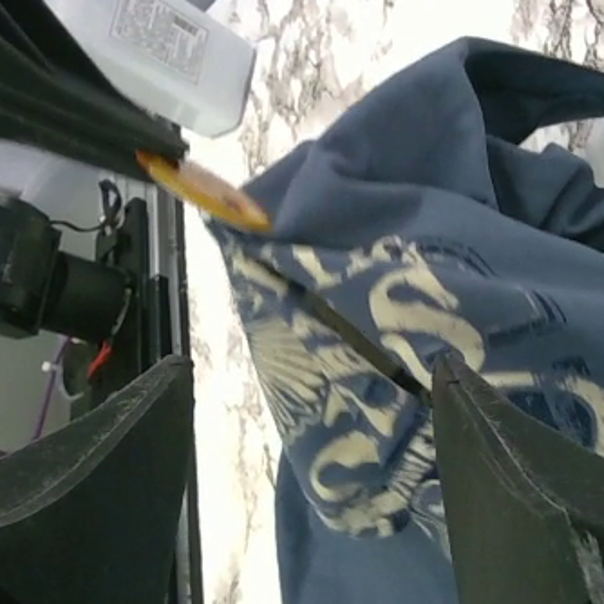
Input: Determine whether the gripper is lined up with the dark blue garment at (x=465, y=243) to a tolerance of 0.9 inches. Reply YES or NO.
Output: NO.
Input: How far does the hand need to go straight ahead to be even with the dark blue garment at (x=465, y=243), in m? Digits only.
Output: 0.056
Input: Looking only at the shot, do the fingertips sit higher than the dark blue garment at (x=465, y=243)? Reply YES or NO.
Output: NO.
